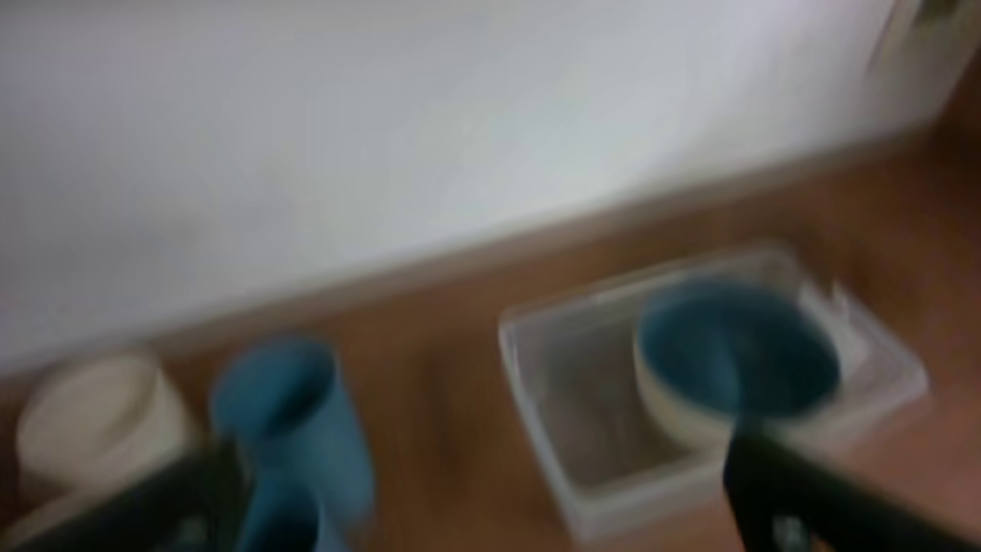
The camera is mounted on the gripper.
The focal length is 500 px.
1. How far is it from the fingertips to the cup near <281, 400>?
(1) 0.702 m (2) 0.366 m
2
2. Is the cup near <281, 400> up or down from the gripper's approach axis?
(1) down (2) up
1
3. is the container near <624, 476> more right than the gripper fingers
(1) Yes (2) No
1
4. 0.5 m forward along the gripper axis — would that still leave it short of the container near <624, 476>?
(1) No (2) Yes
1
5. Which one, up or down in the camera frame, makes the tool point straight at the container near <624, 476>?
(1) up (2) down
2
